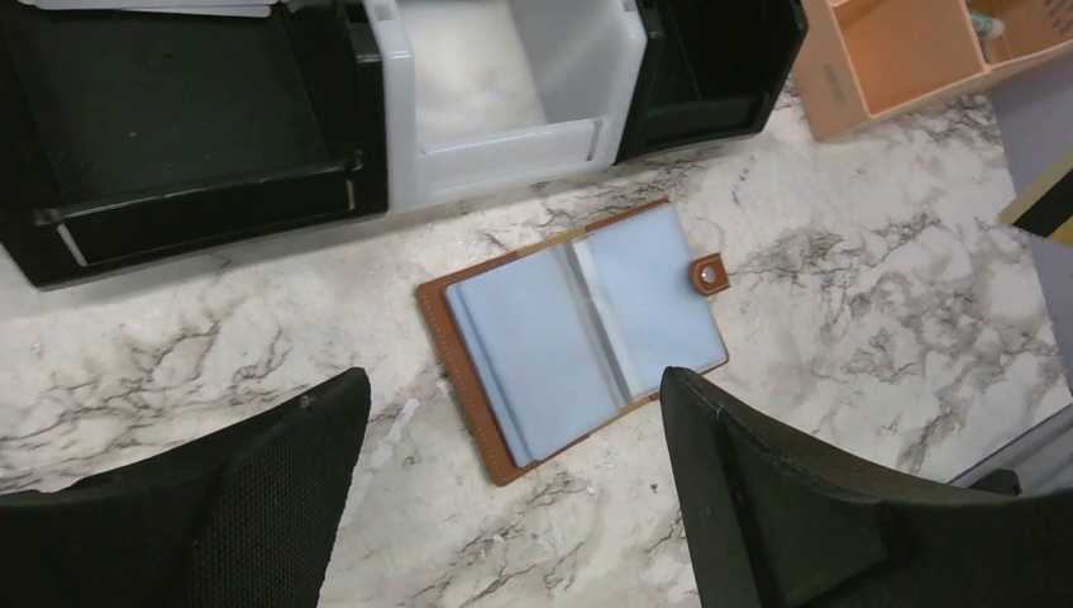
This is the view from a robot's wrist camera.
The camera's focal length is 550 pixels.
The physical width of the wallet at x=564, y=322 comes out to 0.102 m.
